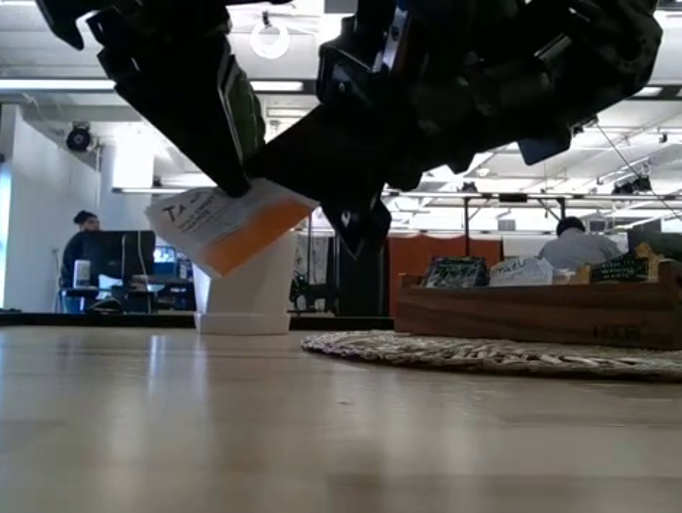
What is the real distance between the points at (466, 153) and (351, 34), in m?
0.10
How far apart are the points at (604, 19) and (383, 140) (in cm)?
17.0
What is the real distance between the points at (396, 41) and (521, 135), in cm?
13.0
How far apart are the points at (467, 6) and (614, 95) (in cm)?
16.5
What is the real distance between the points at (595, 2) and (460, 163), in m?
0.14
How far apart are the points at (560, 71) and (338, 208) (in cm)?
17.4
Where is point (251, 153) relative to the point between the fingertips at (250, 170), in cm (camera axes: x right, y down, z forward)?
0.1, -0.8, -0.6
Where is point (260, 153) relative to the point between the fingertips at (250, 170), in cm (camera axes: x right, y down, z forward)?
0.6, -0.8, -0.7
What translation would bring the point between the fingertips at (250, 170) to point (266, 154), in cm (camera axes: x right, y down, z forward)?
0.9, -0.7, -0.8
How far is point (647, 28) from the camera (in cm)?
30.8
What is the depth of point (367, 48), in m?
0.30
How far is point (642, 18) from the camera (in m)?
0.31
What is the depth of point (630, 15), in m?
0.31
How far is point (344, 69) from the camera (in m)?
0.26
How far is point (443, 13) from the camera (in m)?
0.20
